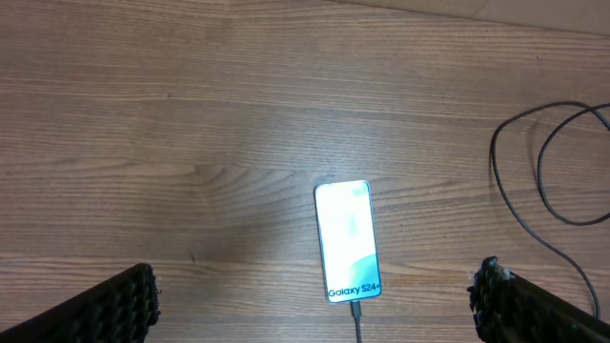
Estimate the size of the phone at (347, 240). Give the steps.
Physical size ≈ 15.7 cm
Endpoints: (341, 182), (355, 299)
Size in pixels = √((355 - 341)² + (299 - 182)²) = 118 px
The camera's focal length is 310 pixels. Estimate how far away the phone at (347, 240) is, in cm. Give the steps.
Depth = focal length · physical size / size in pixels = 310 · 15.7 / 118 = 41.2 cm
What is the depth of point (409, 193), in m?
0.443
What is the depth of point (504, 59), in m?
0.484
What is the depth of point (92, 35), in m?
0.406
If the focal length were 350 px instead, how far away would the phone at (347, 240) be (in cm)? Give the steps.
Depth = focal length · physical size / size in pixels = 350 · 15.7 / 118 = 46.6 cm
